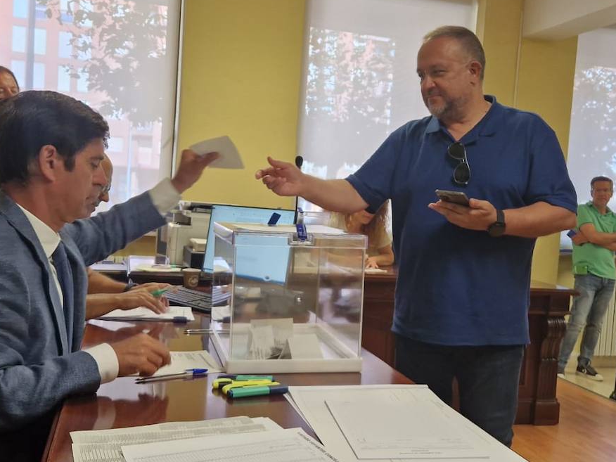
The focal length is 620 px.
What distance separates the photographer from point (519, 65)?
504 centimetres

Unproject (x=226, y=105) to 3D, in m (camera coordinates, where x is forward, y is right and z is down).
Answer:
(4.44, -0.60, -0.91)

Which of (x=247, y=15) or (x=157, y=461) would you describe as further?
(x=247, y=15)

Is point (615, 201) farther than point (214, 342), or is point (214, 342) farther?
point (615, 201)

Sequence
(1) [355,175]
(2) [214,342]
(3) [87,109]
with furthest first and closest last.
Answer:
(1) [355,175] → (2) [214,342] → (3) [87,109]

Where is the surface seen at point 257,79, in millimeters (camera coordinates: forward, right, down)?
(4500, -371, -1112)

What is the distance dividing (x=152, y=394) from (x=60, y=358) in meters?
0.19

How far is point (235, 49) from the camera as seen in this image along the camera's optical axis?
4433mm

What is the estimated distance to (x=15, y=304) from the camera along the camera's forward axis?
101cm

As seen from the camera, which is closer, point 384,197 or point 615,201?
point 384,197

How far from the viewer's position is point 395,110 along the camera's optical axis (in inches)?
194

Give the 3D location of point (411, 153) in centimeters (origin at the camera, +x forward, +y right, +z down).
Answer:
(187, 31, -23)

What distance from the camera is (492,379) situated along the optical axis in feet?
5.49

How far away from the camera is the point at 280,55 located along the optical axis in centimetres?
454

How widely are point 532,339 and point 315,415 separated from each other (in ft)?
9.39

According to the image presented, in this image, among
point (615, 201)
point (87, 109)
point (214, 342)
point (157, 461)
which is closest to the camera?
point (157, 461)

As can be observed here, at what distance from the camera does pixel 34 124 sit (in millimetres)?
1109

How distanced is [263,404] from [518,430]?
286cm

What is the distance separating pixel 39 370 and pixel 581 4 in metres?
4.52

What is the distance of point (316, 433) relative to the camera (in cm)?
102

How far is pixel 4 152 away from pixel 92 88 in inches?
133

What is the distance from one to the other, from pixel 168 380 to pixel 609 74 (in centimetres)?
524

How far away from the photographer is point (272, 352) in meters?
1.39
